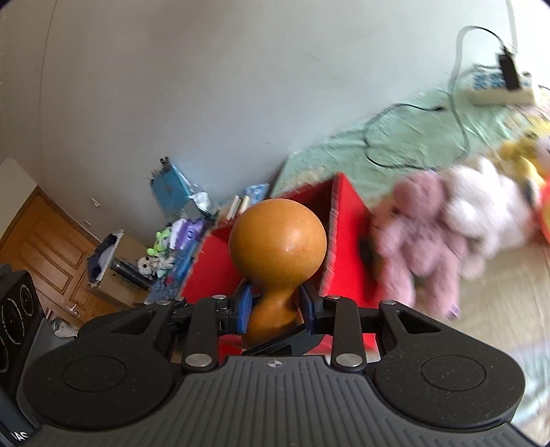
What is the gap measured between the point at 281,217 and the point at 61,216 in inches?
109.08

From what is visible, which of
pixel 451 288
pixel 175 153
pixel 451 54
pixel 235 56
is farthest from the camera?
pixel 175 153

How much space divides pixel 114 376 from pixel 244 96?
2.538 ft

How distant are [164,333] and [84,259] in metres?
2.703

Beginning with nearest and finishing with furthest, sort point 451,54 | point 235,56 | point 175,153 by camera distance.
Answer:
point 451,54, point 235,56, point 175,153

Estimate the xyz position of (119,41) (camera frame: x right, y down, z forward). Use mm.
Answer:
(-537, -622, 595)

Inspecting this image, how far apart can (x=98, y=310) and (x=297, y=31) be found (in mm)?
2677

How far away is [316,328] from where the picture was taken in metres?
0.095

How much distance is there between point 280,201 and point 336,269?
5.13 inches

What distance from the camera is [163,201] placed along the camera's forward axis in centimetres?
109.1

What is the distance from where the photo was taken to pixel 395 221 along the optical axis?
24.9 cm

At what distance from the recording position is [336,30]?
1.571 feet

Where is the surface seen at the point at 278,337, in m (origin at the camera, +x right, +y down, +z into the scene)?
(0.002, 0.053, 0.110)

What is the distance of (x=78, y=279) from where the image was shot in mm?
1906

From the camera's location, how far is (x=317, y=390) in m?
0.046

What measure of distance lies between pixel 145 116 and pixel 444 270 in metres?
1.022

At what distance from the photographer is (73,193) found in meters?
1.556

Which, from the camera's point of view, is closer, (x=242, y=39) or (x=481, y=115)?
(x=481, y=115)

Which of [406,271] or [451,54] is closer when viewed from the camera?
[406,271]

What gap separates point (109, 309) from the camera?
2058 millimetres

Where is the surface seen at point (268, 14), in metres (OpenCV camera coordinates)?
(-0.016, -0.516, 0.485)

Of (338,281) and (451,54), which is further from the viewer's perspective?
(451,54)

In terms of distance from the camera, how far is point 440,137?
0.401 metres
